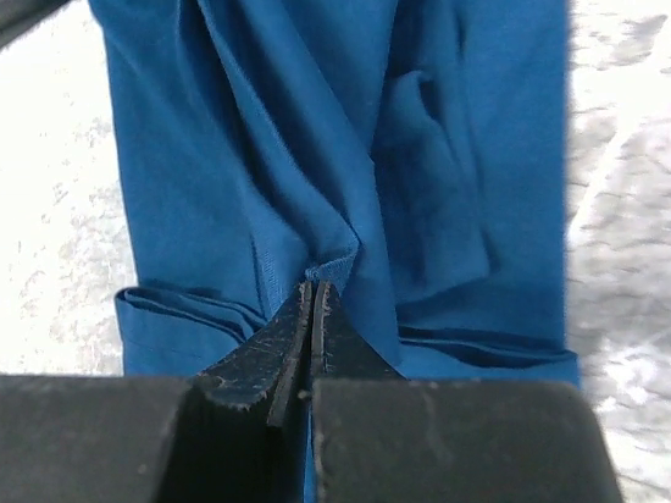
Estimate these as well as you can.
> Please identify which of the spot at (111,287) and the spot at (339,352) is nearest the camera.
The spot at (339,352)
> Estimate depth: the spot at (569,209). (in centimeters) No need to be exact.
18 cm
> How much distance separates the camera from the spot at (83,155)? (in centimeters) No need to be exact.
27 cm
